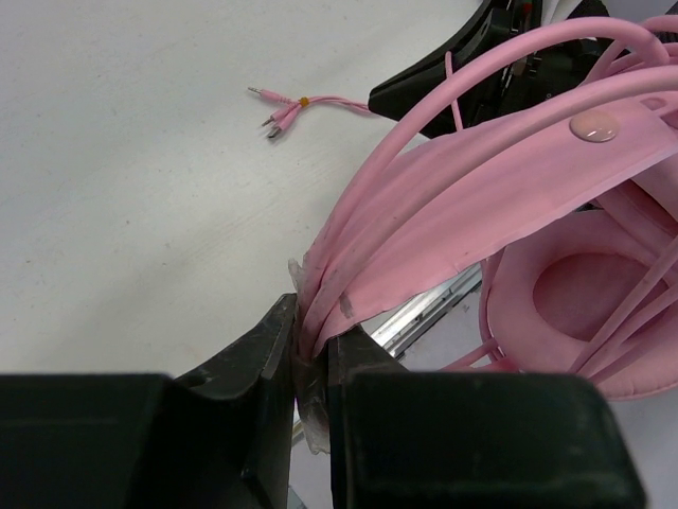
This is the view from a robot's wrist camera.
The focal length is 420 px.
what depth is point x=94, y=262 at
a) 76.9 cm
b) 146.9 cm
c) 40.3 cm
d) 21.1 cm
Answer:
c
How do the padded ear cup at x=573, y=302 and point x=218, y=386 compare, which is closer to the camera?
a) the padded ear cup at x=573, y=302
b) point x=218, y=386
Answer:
b
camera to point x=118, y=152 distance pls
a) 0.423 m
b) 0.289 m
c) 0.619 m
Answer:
a
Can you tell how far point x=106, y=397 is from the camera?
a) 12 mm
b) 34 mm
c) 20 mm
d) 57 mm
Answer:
b
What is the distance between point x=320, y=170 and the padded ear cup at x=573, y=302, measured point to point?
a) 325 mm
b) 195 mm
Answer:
a
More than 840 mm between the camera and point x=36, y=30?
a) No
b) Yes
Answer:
a
